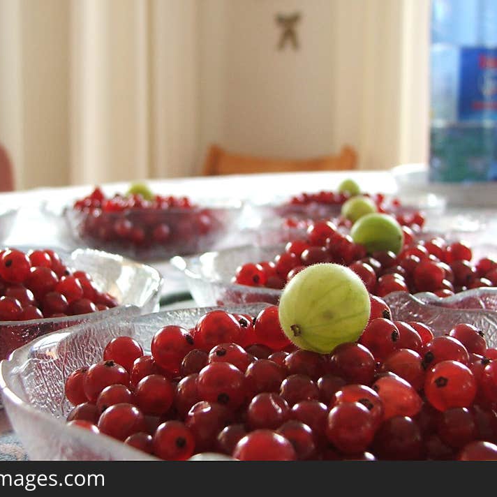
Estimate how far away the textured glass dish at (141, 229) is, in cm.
49.5
